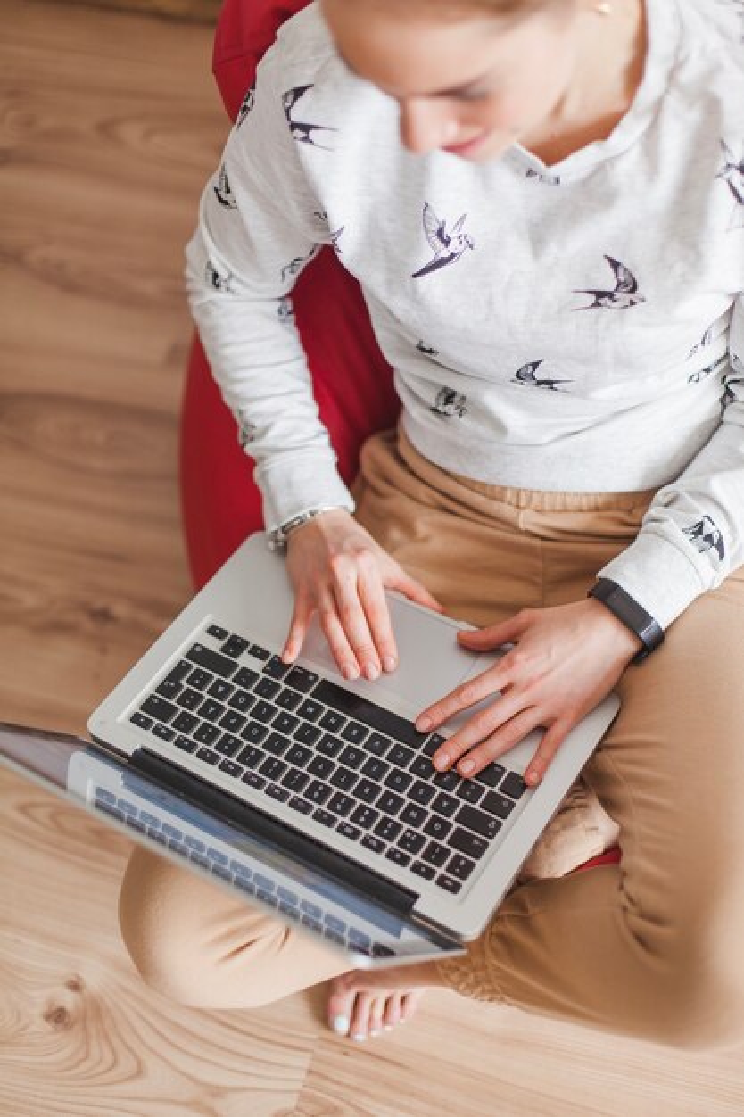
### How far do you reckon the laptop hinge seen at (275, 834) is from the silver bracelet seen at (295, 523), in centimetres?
~25.4 cm

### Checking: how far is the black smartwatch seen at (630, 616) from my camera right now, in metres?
~1.399 m

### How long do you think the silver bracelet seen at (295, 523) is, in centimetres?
~6.6 cm

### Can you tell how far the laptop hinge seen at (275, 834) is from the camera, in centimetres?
~137.7 cm

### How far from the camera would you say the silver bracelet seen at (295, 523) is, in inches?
~59.3 in

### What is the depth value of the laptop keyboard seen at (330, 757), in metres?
~1.411 m

